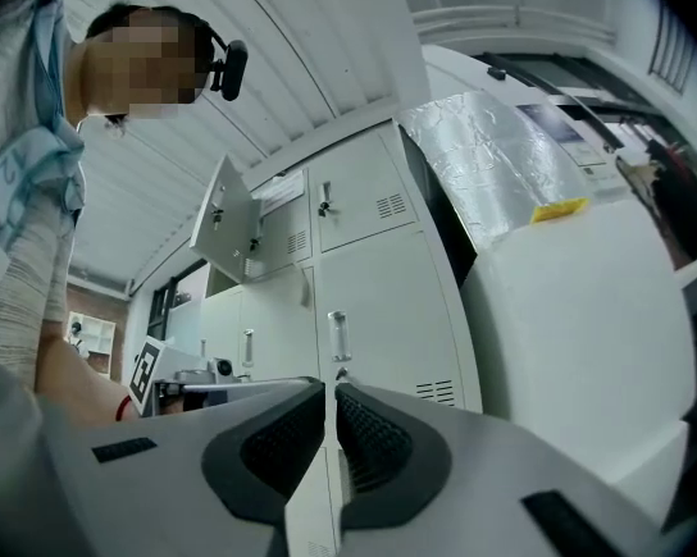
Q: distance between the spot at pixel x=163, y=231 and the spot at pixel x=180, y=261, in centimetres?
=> 53 centimetres
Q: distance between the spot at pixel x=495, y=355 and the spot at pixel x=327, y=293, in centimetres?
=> 44 centimetres
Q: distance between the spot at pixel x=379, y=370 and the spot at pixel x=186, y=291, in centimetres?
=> 312 centimetres
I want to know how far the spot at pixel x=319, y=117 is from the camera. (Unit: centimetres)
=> 136 centimetres
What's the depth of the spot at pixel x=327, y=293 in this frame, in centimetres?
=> 47 centimetres
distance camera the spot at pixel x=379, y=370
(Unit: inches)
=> 14 inches
